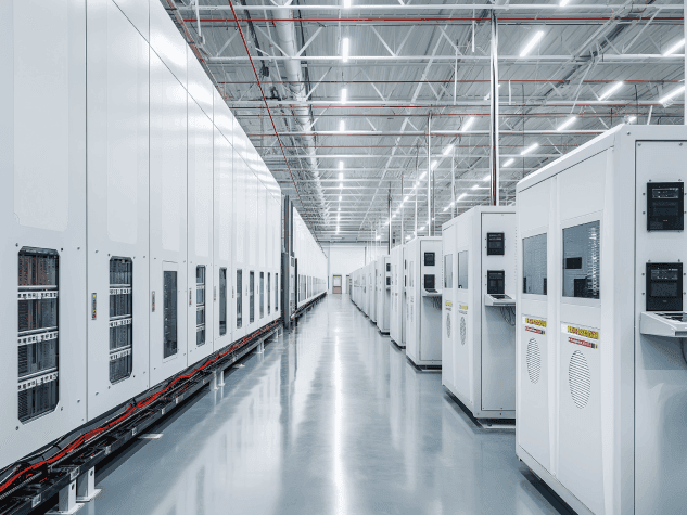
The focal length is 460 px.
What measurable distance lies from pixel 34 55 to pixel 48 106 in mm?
270

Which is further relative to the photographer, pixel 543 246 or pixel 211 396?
pixel 211 396

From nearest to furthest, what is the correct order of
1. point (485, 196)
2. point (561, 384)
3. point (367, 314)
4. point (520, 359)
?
point (561, 384) < point (520, 359) < point (367, 314) < point (485, 196)

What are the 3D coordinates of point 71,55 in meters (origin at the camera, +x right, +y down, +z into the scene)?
(-1.70, -1.26, 2.84)

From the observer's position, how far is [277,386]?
6.74 m

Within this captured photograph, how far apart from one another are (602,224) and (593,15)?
7.97 metres

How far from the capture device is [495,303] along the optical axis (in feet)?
15.8

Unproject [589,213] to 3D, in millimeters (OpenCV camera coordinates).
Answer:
(1504, -272, 2863)

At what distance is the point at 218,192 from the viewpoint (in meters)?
6.15

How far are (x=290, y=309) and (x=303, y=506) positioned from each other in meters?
10.2

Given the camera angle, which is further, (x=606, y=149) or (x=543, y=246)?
(x=543, y=246)

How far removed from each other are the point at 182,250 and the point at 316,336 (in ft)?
27.3

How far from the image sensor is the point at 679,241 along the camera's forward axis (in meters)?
2.62

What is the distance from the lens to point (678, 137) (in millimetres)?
2659

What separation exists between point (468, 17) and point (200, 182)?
583 centimetres

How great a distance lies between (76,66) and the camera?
9.48 ft

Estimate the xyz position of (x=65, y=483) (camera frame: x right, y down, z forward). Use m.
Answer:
(-1.68, 1.37, 2.75)

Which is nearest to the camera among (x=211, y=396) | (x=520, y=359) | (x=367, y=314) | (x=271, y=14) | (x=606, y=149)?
(x=606, y=149)

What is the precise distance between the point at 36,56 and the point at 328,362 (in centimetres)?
711

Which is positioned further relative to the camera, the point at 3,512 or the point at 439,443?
the point at 439,443

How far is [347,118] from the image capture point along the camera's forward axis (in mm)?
13361

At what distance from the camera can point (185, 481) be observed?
3.51 m

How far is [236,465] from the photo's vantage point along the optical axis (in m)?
3.84
